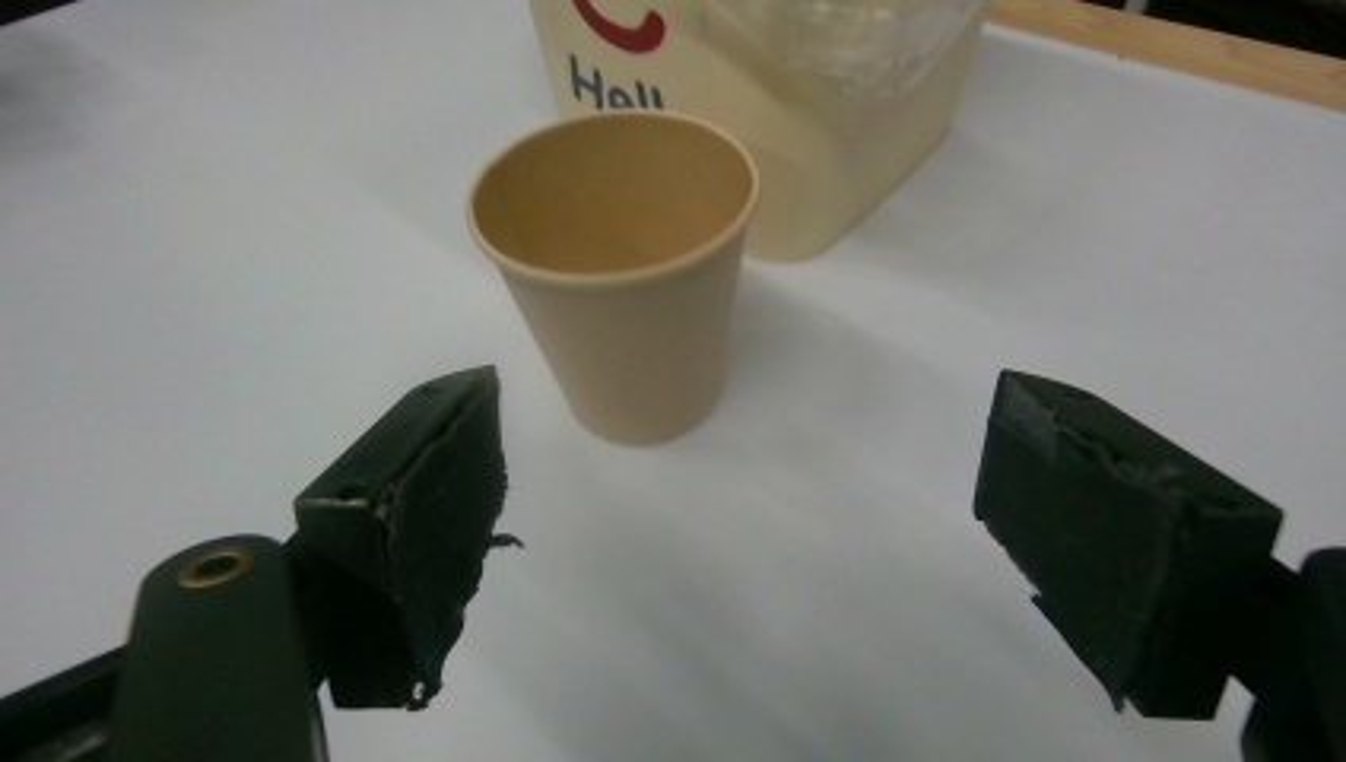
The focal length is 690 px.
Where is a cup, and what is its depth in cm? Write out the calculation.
Pixel: (614, 198)
Edges: (570, 123), (720, 388)
Apparent span = √((720 - 570)² + (388 - 123)²) = 305 px
True span ≈ 9.0 cm
Distance = focal length · true span / apparent span = 690 · 9.0 / 305 = 20.4 cm
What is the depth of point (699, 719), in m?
0.172
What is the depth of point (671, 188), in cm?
21.1
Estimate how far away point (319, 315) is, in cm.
27.2
